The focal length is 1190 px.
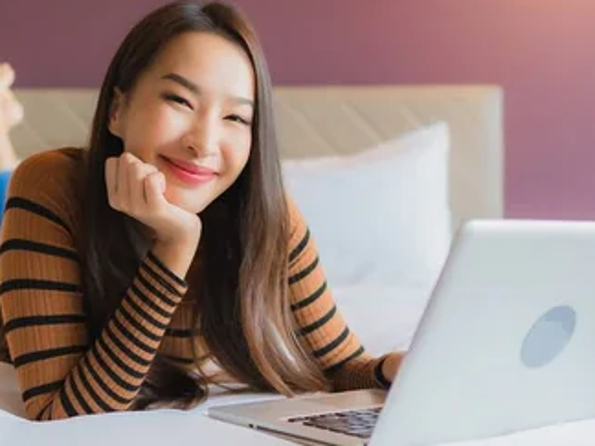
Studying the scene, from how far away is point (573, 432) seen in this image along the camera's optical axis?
4.45 ft

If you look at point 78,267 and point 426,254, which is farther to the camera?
point 426,254

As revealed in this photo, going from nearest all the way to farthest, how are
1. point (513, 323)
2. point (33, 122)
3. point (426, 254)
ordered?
point (513, 323) → point (426, 254) → point (33, 122)

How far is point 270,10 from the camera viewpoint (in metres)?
3.41

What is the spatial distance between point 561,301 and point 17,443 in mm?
593

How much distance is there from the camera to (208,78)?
4.84 feet

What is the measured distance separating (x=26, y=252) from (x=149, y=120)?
0.72 feet

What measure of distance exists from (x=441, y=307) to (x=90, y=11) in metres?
2.52

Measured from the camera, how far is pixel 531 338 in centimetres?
126

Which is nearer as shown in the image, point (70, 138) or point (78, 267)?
point (78, 267)

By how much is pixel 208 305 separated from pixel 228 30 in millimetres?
375

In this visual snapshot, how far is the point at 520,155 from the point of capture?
338 cm

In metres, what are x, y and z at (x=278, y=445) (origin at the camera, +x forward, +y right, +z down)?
(1.26, -0.02, 0.23)

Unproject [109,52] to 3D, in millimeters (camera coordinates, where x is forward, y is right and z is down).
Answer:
(3443, -546, -495)

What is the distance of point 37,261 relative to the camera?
145 centimetres

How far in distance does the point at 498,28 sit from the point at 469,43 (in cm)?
9

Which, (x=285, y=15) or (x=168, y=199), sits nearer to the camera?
(x=168, y=199)

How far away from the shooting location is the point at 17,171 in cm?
153

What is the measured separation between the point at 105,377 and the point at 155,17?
0.46 m

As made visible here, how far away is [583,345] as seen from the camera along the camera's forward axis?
52.4 inches

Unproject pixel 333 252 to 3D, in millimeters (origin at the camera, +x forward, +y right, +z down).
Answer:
(2822, 85, 69)

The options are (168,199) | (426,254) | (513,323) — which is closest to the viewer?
(513,323)

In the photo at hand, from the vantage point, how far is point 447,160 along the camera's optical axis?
323 cm
